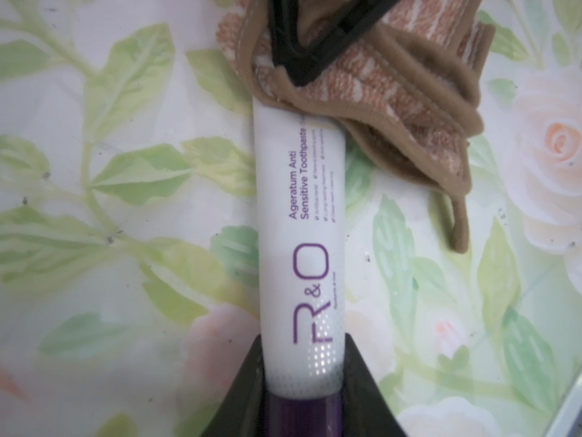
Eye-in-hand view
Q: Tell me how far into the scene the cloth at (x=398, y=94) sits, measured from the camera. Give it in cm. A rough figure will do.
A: The depth at the cloth at (x=398, y=94) is 9 cm.
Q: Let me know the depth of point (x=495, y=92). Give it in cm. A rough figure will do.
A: The z-distance from the camera to point (x=495, y=92) is 13 cm.
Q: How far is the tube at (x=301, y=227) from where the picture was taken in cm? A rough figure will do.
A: From the look of it, the tube at (x=301, y=227) is 9 cm from the camera.
